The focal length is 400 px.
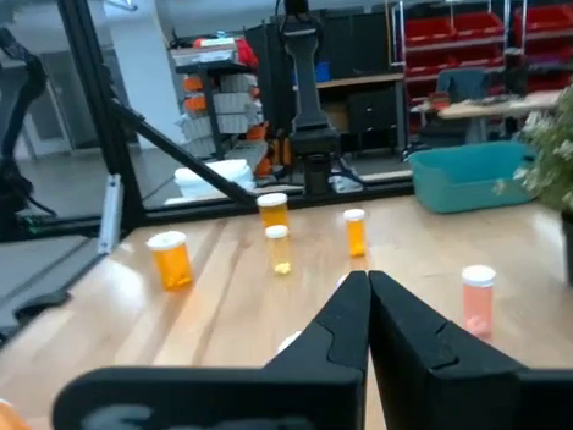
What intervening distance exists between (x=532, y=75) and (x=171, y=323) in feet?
13.215

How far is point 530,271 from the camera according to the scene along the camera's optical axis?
42.3cm

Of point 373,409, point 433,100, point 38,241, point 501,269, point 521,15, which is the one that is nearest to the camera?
point 373,409

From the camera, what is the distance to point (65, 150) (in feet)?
15.251

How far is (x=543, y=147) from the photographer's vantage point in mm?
338

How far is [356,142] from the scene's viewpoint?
4404mm

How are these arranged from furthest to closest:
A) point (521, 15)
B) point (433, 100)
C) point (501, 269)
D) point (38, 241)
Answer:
point (521, 15)
point (433, 100)
point (38, 241)
point (501, 269)

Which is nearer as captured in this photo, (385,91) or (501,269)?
(501,269)

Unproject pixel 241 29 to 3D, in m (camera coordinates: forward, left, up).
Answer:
(4.275, 0.466, 1.966)

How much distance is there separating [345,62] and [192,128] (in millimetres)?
2107

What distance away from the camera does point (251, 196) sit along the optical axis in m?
0.767

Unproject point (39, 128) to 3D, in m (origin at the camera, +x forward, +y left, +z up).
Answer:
(4.612, 2.685, 0.944)

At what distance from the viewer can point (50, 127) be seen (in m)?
4.603

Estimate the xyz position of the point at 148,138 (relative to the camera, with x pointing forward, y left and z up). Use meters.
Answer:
(0.736, 0.244, 0.137)

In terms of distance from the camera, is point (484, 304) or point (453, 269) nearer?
point (484, 304)

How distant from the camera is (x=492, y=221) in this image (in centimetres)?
56.9

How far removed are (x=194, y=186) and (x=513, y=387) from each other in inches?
89.42

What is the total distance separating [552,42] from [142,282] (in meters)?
4.788

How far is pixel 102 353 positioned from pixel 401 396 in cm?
41.5

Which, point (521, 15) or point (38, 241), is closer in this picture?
point (38, 241)

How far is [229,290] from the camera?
49.9 cm

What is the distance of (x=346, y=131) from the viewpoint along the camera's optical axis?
169.74 inches

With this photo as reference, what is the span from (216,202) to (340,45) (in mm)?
3873
